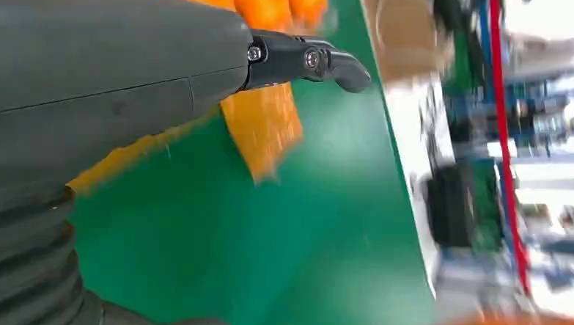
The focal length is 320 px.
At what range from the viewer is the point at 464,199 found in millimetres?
916

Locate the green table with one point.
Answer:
[264,260]

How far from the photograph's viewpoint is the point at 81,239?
25.2 cm

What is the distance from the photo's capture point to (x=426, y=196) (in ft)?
3.054

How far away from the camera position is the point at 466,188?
932 millimetres

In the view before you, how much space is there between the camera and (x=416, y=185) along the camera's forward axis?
2.901ft

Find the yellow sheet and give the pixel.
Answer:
[264,128]
